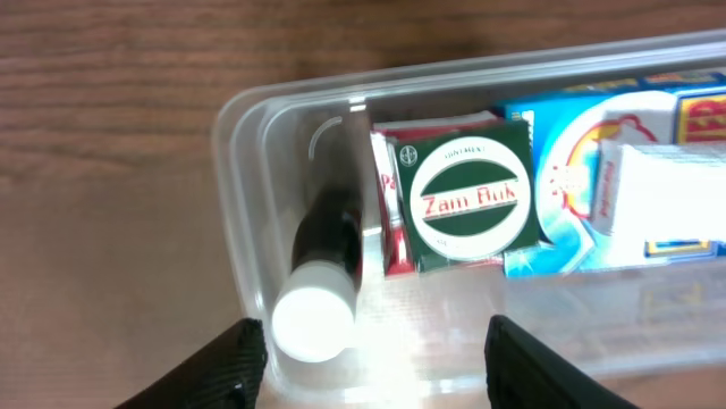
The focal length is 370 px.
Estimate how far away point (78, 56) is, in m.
0.215
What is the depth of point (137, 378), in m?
0.272
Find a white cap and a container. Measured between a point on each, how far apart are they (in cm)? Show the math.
White cap: at (313, 314), depth ≈ 13.0 cm
Container: at (629, 322), depth ≈ 26.3 cm
Difference in the image plane ≈ 21.3 cm
Depth difference = 26.3 - 13.0 = 13.3 cm
Distance = sqrt(difference in the image plane^2 + depth difference^2) = sqrt(21.3^2 + 13.3^2) = 25.1 cm
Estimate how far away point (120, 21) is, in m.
0.209
